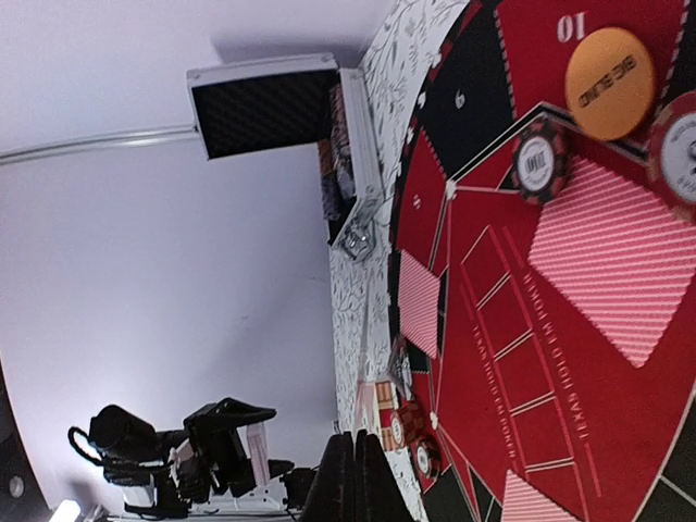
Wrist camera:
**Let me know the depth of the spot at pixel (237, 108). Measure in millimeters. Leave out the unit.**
506

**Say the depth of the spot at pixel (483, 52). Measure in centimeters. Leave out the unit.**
20.2

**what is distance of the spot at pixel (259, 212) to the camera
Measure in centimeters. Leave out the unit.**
83.6

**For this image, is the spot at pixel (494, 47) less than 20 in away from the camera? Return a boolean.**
true

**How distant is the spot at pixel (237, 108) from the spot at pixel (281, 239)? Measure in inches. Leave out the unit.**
15.3

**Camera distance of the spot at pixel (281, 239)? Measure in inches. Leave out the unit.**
33.5

